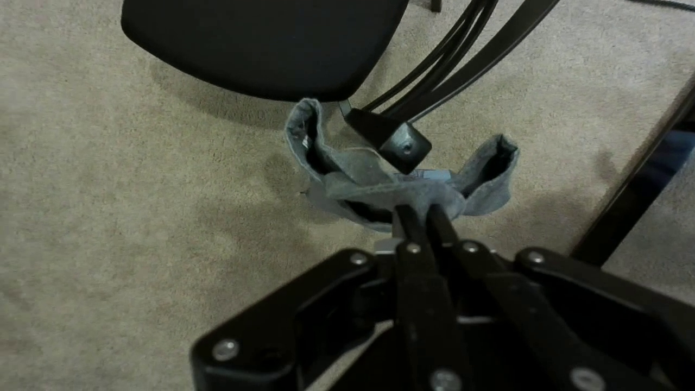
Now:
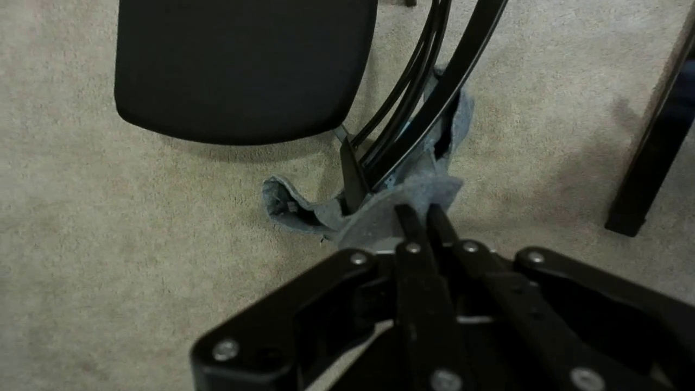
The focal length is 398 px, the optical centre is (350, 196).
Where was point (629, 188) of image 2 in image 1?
[593, 235]
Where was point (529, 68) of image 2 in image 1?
[530, 101]
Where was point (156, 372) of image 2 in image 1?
[84, 314]
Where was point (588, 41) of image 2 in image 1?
[589, 89]
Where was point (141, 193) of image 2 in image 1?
[117, 126]
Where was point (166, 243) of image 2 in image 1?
[130, 182]
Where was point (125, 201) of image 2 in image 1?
[97, 130]
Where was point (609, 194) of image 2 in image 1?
[574, 238]
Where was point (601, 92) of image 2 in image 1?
[590, 140]
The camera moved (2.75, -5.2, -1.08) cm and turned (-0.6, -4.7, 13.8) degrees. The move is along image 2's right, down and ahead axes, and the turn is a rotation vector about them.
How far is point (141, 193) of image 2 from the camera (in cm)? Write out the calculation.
Same point in image 1: (117, 126)
Lens distortion: small
With the camera's turn undone = (117, 126) rotated by (0.6, 4.7, -13.8) degrees = (149, 176)
Shift in y = 176 - 193 = -17 px
Pixels from centre = 176 - 196 = -20 px
Depth = (focal length * move down - pixels from centre * move ahead) / shift = (398 * (-5.2) - (-20) * (-1.08)) / (-17) = (-2069.6 - 21.6) / (-17) = -2091.2 / (-17) = 123.0 cm
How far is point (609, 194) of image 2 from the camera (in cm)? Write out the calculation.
Same point in image 1: (574, 238)
Lens distortion: small
With the camera's turn undone = (574, 238) rotated by (0.6, 4.7, -13.8) degrees = (622, 174)
Shift in y = 174 - 194 = -20 px
Pixels from centre = 174 - 196 = -22 px
Depth = (focal length * move down - pixels from centre * move ahead) / shift = (398 * (-5.2) - (-22) * (-1.08)) / (-20) = (-2069.6 - 23.76) / (-20) = -2093.36 / (-20) = 104.7 cm
